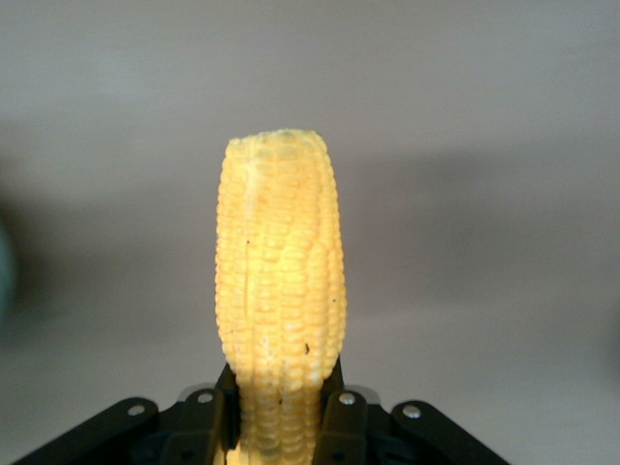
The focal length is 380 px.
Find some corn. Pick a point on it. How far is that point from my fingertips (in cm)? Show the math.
Where the fingertips would meet: pixel (287, 370), depth ≈ 16.4 cm
Corn: pixel (281, 295), depth ≈ 11.9 cm
Forward = object depth - fingertip depth = 11.9 - 16.4 = -4.5 cm
Right of the fingertips ≈ 0.1 cm
Down from the fingertips ≈ -4.0 cm
Total distance = √(forward² + right² + down²) = √((-4.5)² + 0.1² + (-4.0)²) = 6.0 cm
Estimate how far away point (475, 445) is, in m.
0.096
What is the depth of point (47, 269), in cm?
39.3
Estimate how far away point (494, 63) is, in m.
0.347
